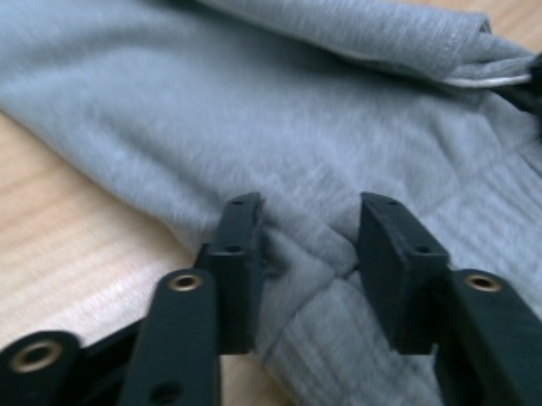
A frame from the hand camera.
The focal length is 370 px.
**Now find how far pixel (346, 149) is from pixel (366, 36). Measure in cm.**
4 cm

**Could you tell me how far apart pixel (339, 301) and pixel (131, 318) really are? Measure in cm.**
7 cm

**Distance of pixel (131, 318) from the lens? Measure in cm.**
12 cm

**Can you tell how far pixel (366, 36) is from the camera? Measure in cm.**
13 cm

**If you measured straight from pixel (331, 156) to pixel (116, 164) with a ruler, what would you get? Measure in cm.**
7 cm

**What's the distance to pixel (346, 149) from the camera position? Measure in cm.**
13 cm

